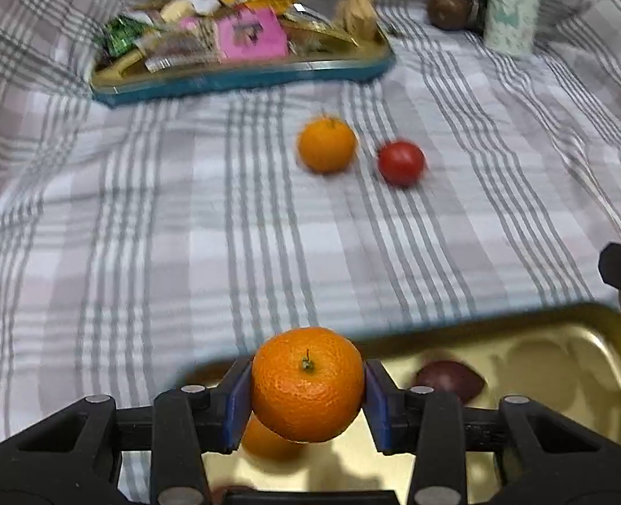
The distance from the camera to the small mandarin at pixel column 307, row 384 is 12 cm.
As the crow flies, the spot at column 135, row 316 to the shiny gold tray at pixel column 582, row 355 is 29 cm.
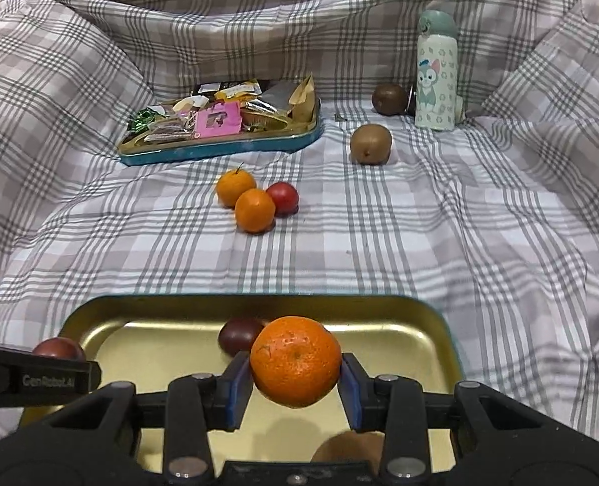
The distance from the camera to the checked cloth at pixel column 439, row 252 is 31 cm.
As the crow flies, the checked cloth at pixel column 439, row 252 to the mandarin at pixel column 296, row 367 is 23 cm.
